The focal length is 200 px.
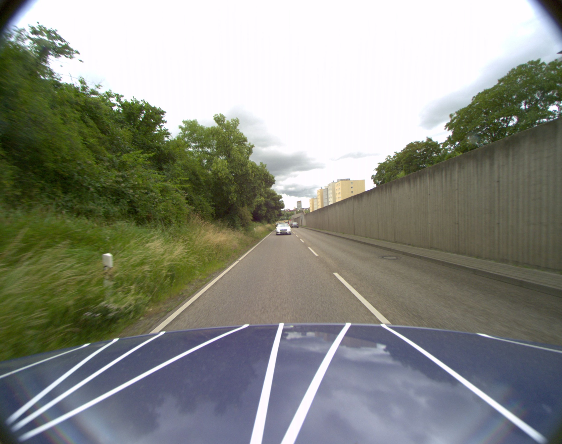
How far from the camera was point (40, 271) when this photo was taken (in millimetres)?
3083

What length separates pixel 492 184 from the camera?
5429 mm

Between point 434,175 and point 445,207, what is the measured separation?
1.33 meters

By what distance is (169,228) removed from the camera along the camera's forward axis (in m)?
8.42

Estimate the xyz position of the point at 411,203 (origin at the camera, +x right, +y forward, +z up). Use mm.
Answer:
(5911, 8968, 848)

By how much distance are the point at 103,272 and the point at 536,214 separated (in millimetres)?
9044

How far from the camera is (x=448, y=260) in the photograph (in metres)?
6.70

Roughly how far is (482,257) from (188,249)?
945 centimetres

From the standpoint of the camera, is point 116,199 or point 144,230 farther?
point 116,199

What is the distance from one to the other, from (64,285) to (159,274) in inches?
65.8

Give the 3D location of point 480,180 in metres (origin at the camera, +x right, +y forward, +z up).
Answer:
(5.85, 5.80, 1.22)

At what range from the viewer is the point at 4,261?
9.36ft

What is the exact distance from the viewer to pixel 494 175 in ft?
17.6

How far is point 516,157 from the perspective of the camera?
191 inches

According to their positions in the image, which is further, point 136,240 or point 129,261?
point 136,240

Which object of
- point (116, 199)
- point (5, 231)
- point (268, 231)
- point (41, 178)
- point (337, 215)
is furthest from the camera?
point (268, 231)

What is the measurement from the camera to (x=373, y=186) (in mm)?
54495

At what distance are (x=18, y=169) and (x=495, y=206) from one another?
12.5 m

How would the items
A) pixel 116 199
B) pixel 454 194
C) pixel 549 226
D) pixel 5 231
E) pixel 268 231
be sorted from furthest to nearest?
pixel 268 231, pixel 116 199, pixel 454 194, pixel 549 226, pixel 5 231

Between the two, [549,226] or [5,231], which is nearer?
[5,231]

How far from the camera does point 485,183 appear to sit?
5662 mm

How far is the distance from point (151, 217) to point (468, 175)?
36.0ft

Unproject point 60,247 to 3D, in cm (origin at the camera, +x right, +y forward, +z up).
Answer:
(-443, 400, -51)
